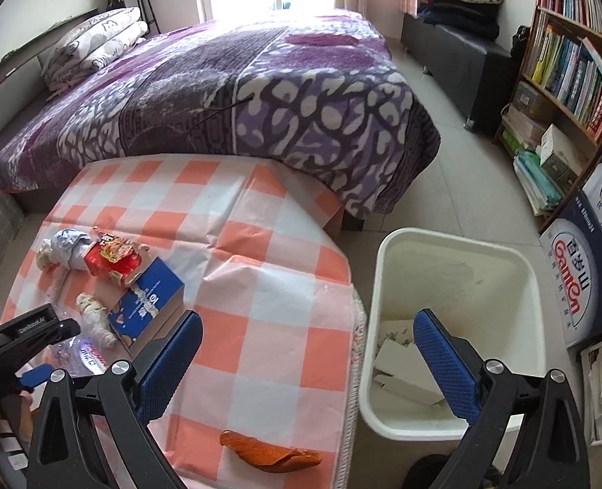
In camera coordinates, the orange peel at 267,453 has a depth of 156 mm.
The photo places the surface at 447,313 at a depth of 402 mm.
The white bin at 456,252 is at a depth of 278 mm.
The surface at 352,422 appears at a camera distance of 181 mm.
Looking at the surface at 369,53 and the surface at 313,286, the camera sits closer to the surface at 313,286.
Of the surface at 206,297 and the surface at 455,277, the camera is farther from the surface at 455,277.
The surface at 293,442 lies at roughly 170 mm from the camera.
